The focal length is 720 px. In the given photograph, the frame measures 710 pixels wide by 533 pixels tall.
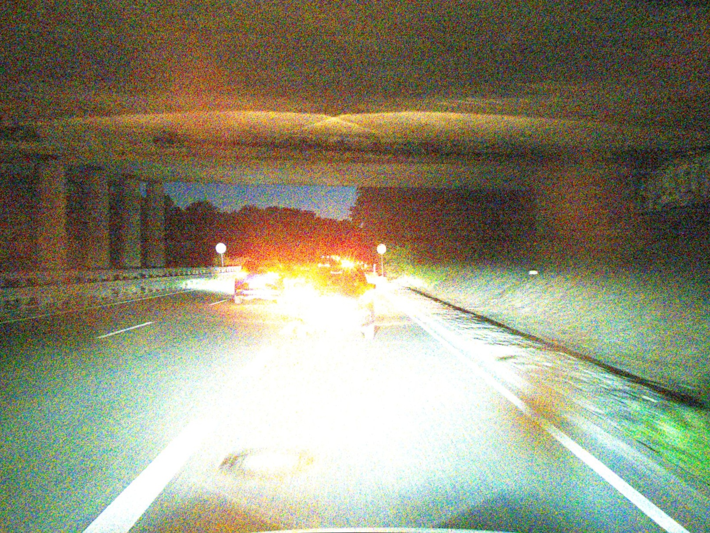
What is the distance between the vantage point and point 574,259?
27830 mm

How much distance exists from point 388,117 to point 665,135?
34.6ft

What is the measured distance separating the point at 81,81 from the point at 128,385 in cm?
892

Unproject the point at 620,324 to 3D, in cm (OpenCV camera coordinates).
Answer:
(608, 125, 1642)

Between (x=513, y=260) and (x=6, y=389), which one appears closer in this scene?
(x=6, y=389)

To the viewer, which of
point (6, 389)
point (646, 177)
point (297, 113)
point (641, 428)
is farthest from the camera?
point (646, 177)

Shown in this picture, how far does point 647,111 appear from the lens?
1991cm

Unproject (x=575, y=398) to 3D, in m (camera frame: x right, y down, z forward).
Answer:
(2.47, 1.41, 8.07)

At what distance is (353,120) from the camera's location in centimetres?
2156

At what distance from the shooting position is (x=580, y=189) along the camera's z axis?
43.3m

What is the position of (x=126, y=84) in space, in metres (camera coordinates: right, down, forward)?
(-5.15, -3.90, 16.11)

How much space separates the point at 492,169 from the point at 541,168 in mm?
2089

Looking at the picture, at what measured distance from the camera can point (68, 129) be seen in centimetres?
2485

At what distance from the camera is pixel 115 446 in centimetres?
610

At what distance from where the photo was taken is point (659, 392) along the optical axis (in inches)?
345

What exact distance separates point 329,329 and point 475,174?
23190mm

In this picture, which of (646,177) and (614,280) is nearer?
(614,280)

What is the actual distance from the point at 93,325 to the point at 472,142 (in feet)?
51.1

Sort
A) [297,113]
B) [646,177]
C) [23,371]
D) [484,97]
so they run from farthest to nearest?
[646,177]
[297,113]
[484,97]
[23,371]

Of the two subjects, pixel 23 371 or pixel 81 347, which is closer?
pixel 23 371

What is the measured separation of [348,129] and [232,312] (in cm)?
684

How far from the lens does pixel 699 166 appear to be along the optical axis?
2787cm

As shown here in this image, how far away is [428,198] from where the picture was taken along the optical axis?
7184 centimetres
